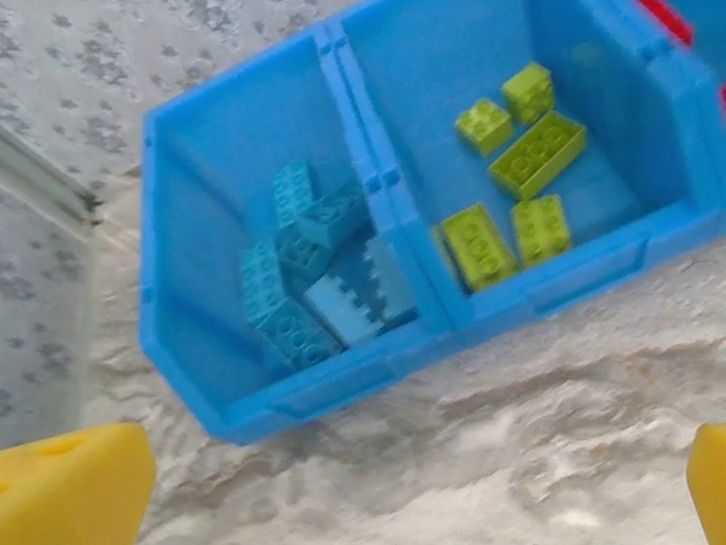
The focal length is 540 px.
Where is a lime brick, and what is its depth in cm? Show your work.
Location: (539, 219)
Edges: (515, 237), (566, 223)
Size in pixels = √((566 − 515)² + (237 − 223)²) = 53 px
True size ≈ 3.3 cm
Depth = focal length × true size ÷ size in pixels = 540 × 3.3 ÷ 53 = 33.6 cm
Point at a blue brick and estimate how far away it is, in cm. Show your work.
Location: (289, 326)
Edges: (281, 354), (315, 322)
Size in pixels = √((315 − 281)² + (354 − 322)²) = 47 px
True size ≈ 3.1 cm
Depth = focal length × true size ÷ size in pixels = 540 × 3.1 ÷ 47 = 35.6 cm
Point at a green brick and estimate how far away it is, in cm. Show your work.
Location: (539, 154)
Edges: (504, 189), (574, 123)
Size in pixels = √((574 − 504)² + (189 − 123)²) = 96 px
True size ≈ 6.9 cm
Depth = focal length × true size ÷ size in pixels = 540 × 6.9 ÷ 96 = 38.8 cm
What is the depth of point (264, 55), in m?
0.386
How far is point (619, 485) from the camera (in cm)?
27.5
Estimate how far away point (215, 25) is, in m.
0.504
